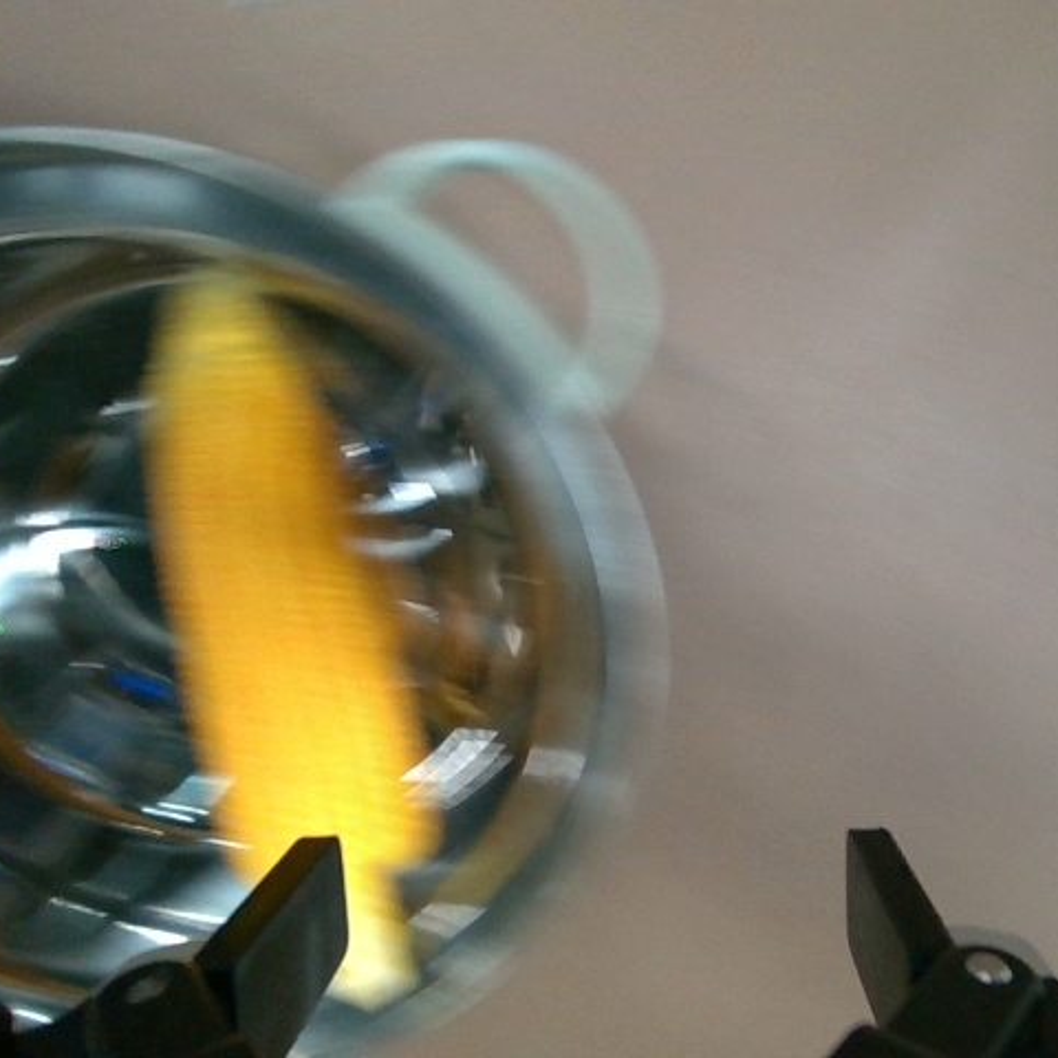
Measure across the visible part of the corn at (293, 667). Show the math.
Real size ≈ 24.2 cm
Edges: (214, 270), (360, 1002)
Apparent size = √((360 - 214)² + (1002 - 270)²) = 746 px
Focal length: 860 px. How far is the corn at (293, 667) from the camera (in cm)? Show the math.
Distance from the camera = focal length · real size / apparent size = 860 · 24.2 / 746 = 27.9 cm
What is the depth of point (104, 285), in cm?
27.5
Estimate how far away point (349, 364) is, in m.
0.29
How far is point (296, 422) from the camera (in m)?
0.26
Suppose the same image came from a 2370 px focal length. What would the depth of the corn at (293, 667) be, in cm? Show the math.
Distance from the camera = focal length · real size / apparent size = 2370 · 24.2 / 746 = 76.9 cm
